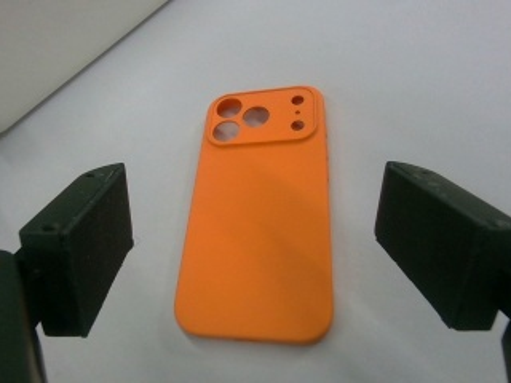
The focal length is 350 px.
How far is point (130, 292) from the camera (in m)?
0.19
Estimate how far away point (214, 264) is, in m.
0.17
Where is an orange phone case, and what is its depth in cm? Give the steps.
Location: (261, 216)
Endpoints: (190, 215), (329, 215)
Size in the image = 329 - 190 = 139 px
Real size ≈ 7.3 cm
Depth = focal length * real size / size in the image = 350 * 7.3 / 139 = 18.4 cm
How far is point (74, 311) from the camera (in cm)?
7.4
